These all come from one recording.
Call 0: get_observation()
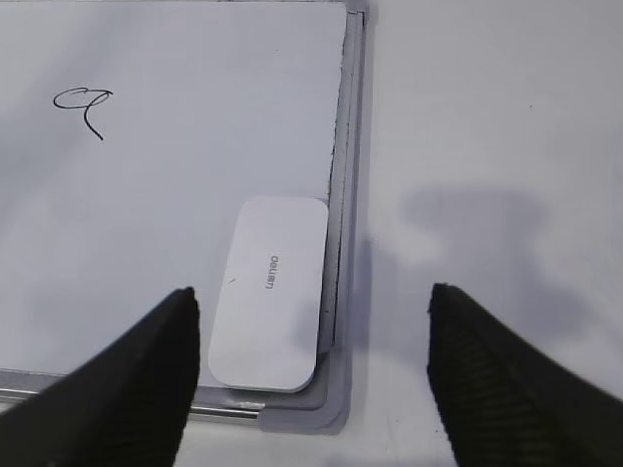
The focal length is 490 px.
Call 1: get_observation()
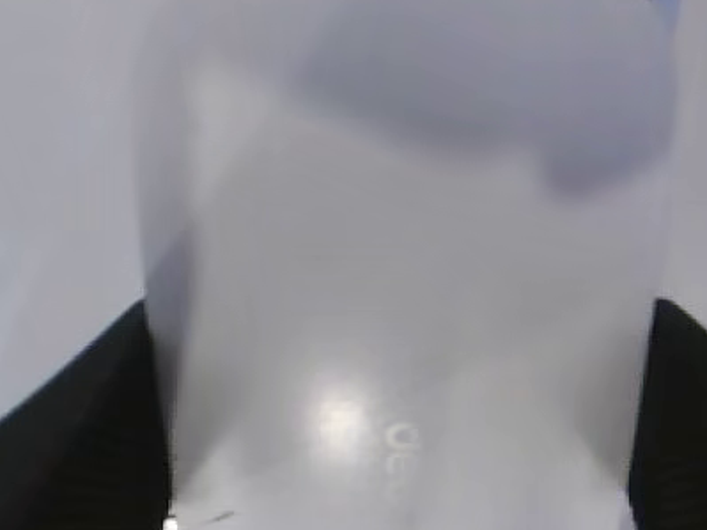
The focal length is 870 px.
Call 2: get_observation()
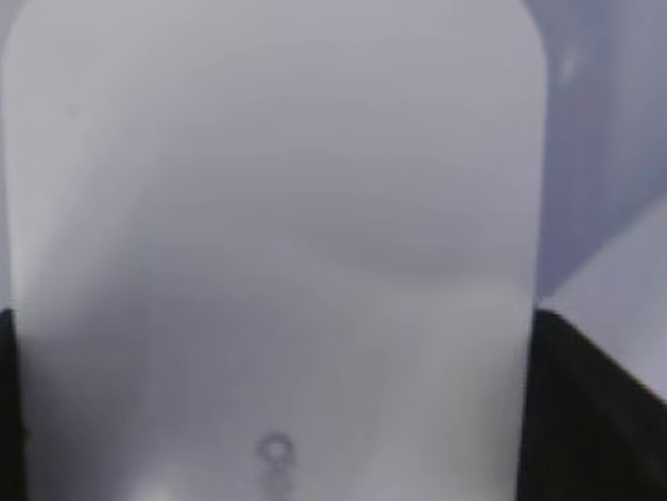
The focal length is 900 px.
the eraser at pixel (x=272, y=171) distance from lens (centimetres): 10.6
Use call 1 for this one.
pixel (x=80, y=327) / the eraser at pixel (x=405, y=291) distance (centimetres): 10.3
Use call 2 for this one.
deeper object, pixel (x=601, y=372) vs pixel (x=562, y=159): pixel (x=562, y=159)
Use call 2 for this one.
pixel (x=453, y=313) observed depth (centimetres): 11.3
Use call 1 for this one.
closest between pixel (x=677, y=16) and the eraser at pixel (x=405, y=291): eraser at pixel (x=405, y=291)
